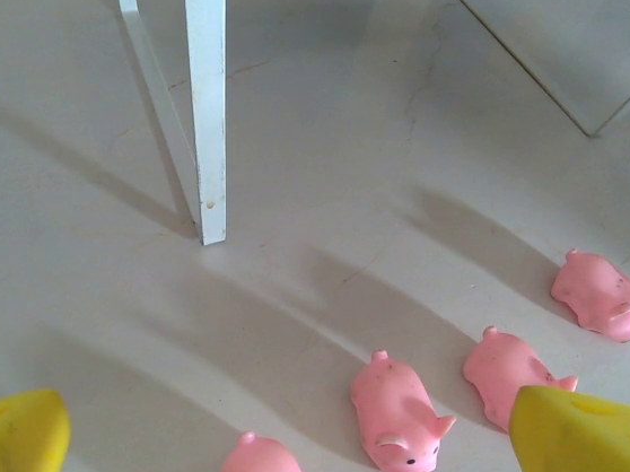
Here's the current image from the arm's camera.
The gripper's remaining advance to be level with the white shelf leg at (x=207, y=111) is 87 mm.
In the left-right direction, the white shelf leg at (x=207, y=111) is displaced from the claw by 27 mm to the left.
